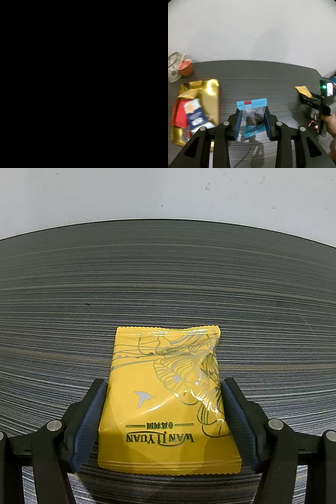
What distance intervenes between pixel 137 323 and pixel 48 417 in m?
0.106

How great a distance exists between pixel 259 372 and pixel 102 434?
0.120 metres

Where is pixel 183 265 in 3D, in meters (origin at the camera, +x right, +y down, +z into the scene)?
(0.018, -0.080, 0.232)

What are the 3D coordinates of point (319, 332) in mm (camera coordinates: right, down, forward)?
(156, -3, 179)

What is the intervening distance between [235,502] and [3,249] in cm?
47.0

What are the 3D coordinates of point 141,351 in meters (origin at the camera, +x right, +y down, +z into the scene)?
(-0.015, 0.009, 0.124)

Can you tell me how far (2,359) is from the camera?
154mm

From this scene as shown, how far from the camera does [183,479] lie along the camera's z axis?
0.325 feet

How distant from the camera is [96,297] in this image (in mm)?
199

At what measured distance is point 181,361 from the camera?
4.60 inches

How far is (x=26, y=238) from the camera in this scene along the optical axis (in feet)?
0.975

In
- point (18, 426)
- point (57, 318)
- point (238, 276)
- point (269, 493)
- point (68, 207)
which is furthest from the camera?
point (68, 207)

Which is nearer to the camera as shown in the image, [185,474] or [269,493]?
[269,493]

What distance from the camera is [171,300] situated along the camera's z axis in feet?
0.648

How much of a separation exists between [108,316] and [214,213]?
0.246 metres

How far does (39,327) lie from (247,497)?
0.213 meters

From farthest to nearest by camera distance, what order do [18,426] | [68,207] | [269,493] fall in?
[68,207] → [18,426] → [269,493]

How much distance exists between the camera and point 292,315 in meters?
0.190

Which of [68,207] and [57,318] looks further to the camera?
[68,207]

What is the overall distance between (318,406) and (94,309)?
0.706 feet

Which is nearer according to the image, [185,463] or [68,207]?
[185,463]

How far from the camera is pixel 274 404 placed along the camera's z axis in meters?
0.137

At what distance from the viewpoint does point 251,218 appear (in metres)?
0.294
